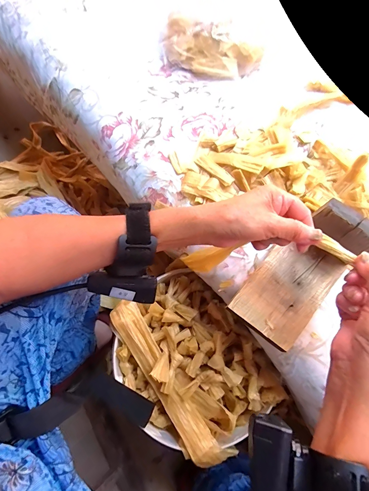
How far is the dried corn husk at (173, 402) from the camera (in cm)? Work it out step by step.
Edge pixels: (115, 307), (218, 462)
True size ≈ 27.2 cm
Apparent size = √((218 - 115)² + (462 - 307)²) = 186 px
Focal length ≈ 280 px
Distance from the camera = focal length · true size / apparent size = 280 · 27.2 / 186 = 40.9 cm
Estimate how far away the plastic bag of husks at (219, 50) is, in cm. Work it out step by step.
Edge pixels: (163, 39), (262, 57)
True size ≈ 16.4 cm
Apparent size = √((262 - 163)² + (57 - 39)²) = 101 px
Distance from the camera = focal length · true size / apparent size = 280 · 16.4 / 101 = 45.5 cm
